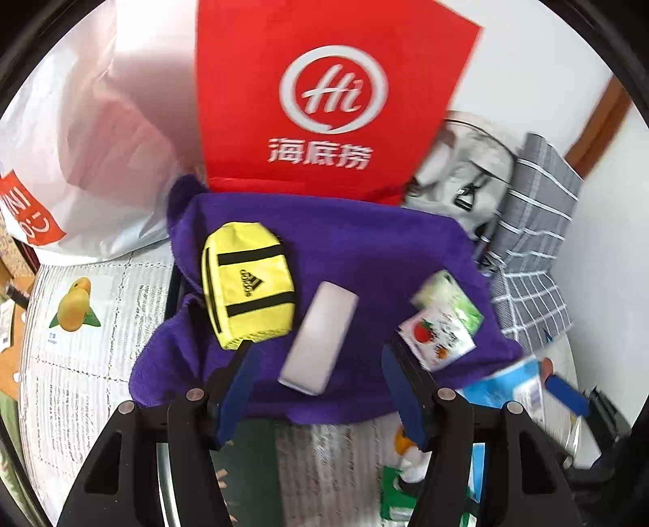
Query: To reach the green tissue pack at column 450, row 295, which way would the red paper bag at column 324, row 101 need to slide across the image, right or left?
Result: right
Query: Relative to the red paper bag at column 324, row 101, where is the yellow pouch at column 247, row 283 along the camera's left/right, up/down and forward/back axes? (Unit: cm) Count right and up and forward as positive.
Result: [-6.5, -14.9, 4.1]
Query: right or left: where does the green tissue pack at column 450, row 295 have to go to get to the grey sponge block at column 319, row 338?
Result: left
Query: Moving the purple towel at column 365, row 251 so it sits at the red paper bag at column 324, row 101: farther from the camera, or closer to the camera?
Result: closer
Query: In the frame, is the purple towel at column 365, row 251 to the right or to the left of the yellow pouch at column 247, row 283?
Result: right
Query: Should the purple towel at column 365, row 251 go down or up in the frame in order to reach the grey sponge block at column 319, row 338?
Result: down
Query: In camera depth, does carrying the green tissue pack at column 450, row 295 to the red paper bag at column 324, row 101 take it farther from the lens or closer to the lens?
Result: closer
